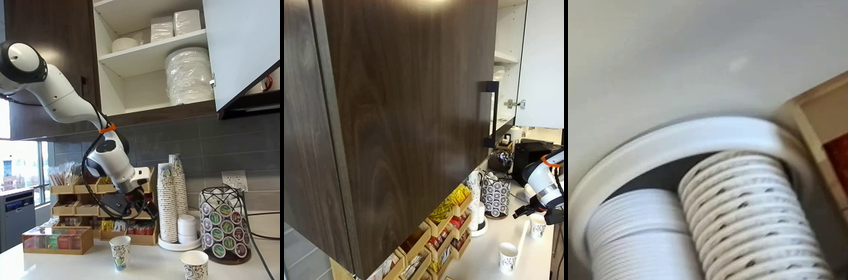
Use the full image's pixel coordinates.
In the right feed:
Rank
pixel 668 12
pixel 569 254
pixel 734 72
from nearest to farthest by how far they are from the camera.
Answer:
pixel 668 12 < pixel 734 72 < pixel 569 254

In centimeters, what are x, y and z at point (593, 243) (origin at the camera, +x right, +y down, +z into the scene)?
(-9.5, 8.6, 44.5)

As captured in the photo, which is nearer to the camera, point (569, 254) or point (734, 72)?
point (734, 72)

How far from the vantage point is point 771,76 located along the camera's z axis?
436 millimetres

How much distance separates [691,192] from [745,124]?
6.8 centimetres

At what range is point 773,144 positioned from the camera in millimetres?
455

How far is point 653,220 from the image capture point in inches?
17.48

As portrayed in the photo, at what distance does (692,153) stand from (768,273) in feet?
0.345

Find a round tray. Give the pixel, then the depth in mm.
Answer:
[685,142], 428 mm

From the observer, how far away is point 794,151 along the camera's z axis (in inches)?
18.19

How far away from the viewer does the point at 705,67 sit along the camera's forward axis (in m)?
0.409

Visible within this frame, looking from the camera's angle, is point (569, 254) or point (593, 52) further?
point (569, 254)

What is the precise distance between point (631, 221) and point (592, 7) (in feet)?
0.586

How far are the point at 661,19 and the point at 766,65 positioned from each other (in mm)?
97

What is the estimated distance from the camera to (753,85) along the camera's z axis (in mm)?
438

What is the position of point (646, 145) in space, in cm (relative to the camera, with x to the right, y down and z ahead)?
(-4.7, 0.4, 42.7)

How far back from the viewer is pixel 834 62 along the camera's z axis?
0.446 meters

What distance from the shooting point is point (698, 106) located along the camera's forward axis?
43.7 centimetres
